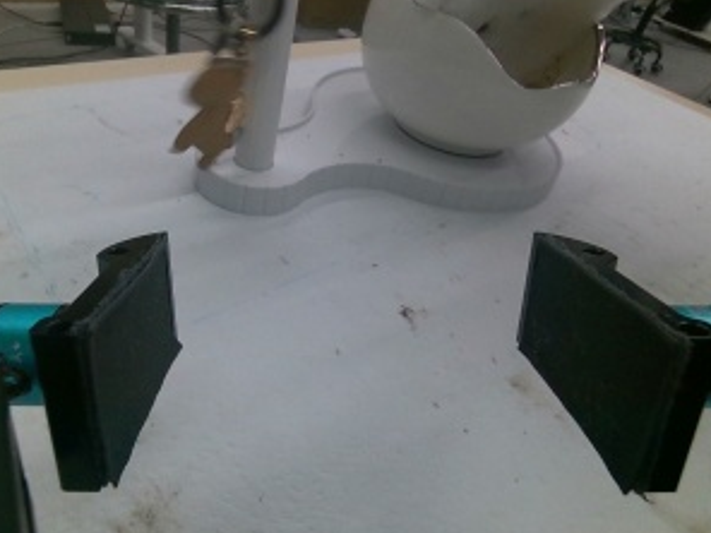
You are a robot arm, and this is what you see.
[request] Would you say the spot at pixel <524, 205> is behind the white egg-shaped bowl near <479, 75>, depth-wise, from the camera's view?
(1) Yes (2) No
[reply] 1
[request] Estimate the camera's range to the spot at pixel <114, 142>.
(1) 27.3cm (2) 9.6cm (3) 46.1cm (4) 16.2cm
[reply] 1
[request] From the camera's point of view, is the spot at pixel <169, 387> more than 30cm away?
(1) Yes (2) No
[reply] 2
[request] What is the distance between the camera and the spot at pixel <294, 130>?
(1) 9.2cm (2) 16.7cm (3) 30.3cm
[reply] 3
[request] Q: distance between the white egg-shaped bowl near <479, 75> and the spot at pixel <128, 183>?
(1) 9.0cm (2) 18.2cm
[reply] 2
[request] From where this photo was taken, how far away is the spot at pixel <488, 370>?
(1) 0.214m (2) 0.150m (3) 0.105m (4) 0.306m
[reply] 1
